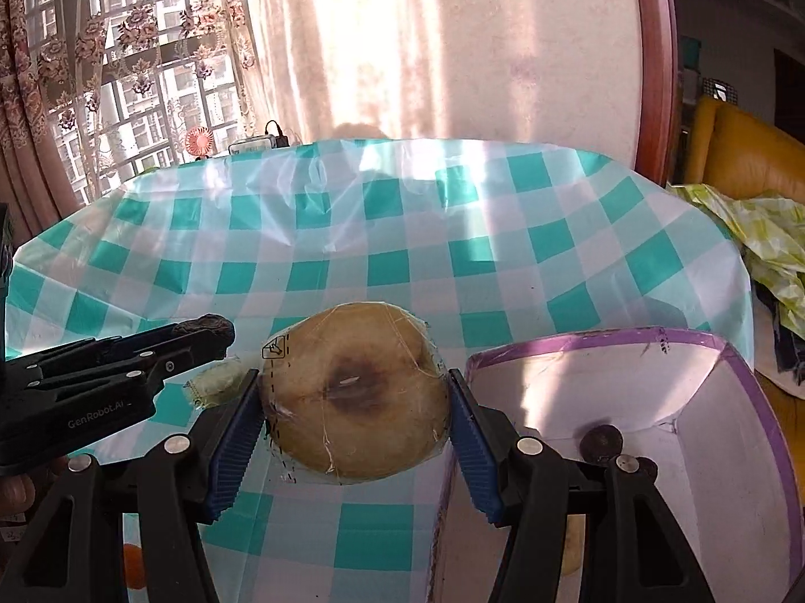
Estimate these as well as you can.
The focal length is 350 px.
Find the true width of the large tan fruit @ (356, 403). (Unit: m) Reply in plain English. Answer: The large tan fruit @ (356, 403) is roughly 0.057 m across.
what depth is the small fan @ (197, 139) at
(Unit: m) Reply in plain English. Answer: The range from the camera to the small fan @ (197, 139) is 0.842 m.
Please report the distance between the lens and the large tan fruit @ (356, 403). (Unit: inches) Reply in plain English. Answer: The large tan fruit @ (356, 403) appears at a camera distance of 4.1 in.
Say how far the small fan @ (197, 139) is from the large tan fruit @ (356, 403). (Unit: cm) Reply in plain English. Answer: Between the small fan @ (197, 139) and the large tan fruit @ (356, 403), the distance is 96.9 cm.
